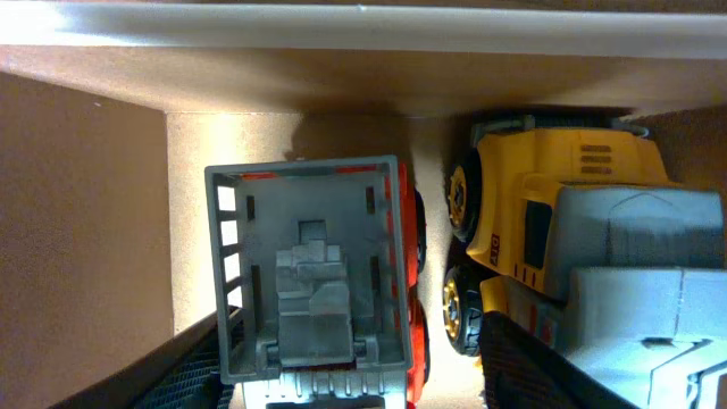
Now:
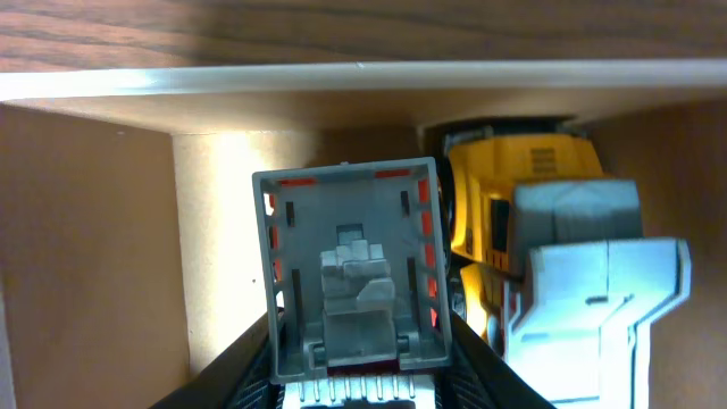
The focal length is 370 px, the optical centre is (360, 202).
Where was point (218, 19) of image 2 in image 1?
out of view
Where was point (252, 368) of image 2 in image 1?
on the gripper
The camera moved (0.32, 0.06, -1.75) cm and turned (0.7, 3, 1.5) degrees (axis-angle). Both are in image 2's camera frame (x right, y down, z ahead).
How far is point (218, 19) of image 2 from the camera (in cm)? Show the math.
In image 1: out of view, so can't triangulate
Depth by eye ≈ 16.2 cm
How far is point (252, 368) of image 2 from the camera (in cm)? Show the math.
In image 1: it moves with the camera, so can't triangulate
Depth by eye ≈ 7.2 cm
